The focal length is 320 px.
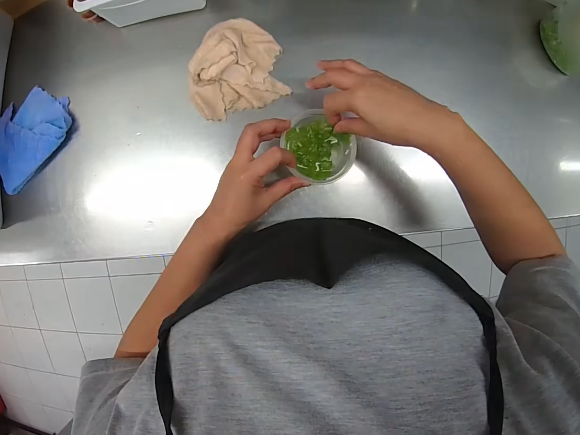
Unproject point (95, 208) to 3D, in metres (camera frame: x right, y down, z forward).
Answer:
(-0.285, -0.017, 0.414)

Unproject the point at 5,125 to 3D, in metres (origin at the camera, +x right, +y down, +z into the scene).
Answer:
(-0.485, -0.171, 0.376)

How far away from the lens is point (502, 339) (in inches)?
6.07

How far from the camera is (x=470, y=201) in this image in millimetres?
277

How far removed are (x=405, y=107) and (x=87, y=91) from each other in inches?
17.49

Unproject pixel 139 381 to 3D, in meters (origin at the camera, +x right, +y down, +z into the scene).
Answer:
(-0.094, 0.104, 0.169)

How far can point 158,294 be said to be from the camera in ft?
1.082

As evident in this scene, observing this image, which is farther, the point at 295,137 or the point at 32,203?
the point at 32,203

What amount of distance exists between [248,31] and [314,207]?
258 millimetres

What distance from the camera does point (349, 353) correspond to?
0.168m

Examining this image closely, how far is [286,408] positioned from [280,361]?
1.11 inches

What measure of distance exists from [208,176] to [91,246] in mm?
217

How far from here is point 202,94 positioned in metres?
0.391

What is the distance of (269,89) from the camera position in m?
0.398

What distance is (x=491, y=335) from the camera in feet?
0.526

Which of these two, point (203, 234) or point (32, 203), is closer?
point (203, 234)

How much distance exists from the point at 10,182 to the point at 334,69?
0.516 m

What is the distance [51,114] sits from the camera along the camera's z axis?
0.380m

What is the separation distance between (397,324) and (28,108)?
0.585 meters

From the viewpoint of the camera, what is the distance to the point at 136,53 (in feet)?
1.293
